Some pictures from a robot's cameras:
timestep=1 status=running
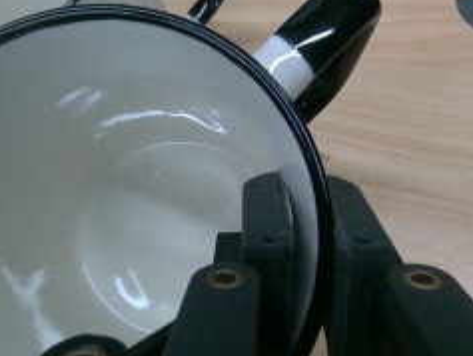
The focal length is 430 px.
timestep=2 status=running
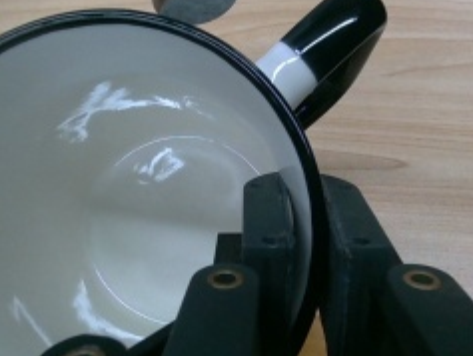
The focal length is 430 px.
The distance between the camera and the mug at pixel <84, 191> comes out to one hundred twenty-four millimetres.
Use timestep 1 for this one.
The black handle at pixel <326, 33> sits eighty-eight millimetres from the camera.
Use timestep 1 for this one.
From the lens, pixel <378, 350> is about seventy-three millimetres away.
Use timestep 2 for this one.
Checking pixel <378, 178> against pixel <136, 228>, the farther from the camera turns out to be pixel <378, 178>.
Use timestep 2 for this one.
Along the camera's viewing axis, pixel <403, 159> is one hundred eighty-seven millimetres out.
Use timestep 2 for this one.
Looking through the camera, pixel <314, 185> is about eighty-seven millimetres away.
